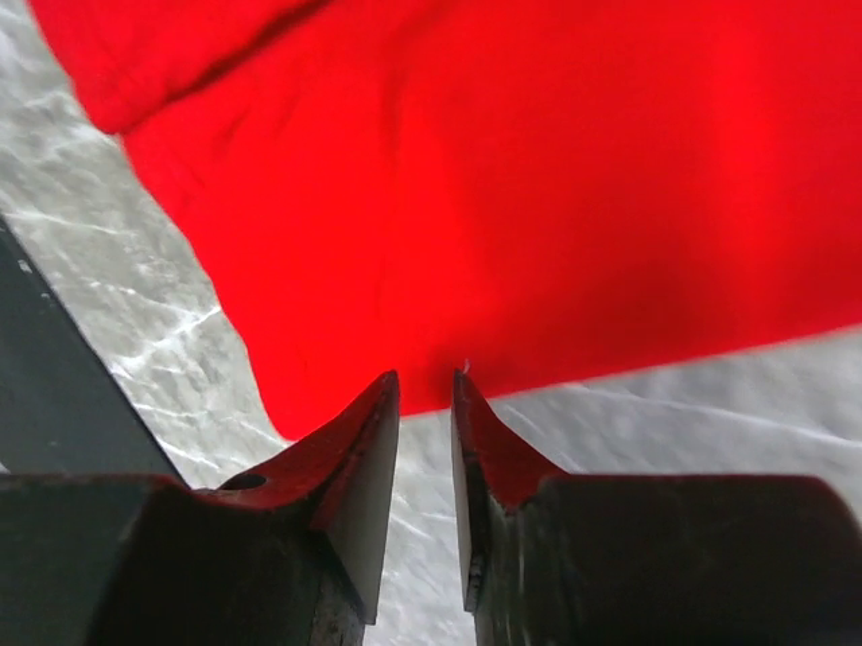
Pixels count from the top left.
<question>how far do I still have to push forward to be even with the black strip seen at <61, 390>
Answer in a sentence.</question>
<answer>Counting only the direction the gripper points, the black strip seen at <61, 390> is ahead of the jaw tips by 0.048 m.</answer>
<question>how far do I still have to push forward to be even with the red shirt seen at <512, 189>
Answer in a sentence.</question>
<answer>Counting only the direction the gripper points, the red shirt seen at <512, 189> is ahead of the jaw tips by 0.033 m.</answer>
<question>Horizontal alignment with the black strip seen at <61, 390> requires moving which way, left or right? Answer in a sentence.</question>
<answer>To line up with the black strip seen at <61, 390>, the gripper must shift left.</answer>
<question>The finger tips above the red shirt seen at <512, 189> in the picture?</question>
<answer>No.</answer>
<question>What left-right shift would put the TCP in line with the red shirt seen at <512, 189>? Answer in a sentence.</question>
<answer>The arm's lateral step to align the jaws with the red shirt seen at <512, 189> is 0.024 m to the right.</answer>
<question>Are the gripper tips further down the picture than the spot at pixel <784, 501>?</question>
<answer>No.</answer>
